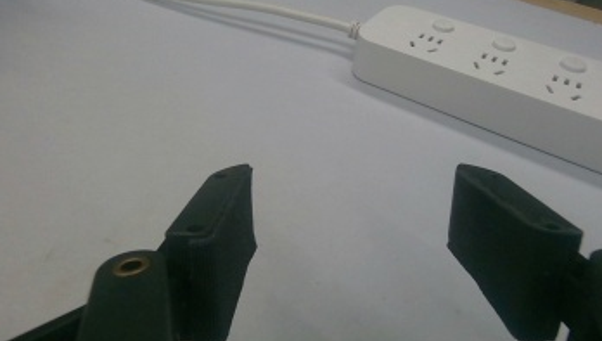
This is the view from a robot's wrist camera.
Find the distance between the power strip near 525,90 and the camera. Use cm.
Somewhere near 20.2 centimeters.
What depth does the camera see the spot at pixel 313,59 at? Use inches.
10.9 inches from the camera.
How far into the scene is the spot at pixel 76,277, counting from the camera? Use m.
Estimated at 0.155 meters.
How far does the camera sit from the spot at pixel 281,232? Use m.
Maybe 0.172 meters.
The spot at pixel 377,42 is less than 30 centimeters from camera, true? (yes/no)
Yes.
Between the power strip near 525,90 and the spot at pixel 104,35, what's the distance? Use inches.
11.8 inches
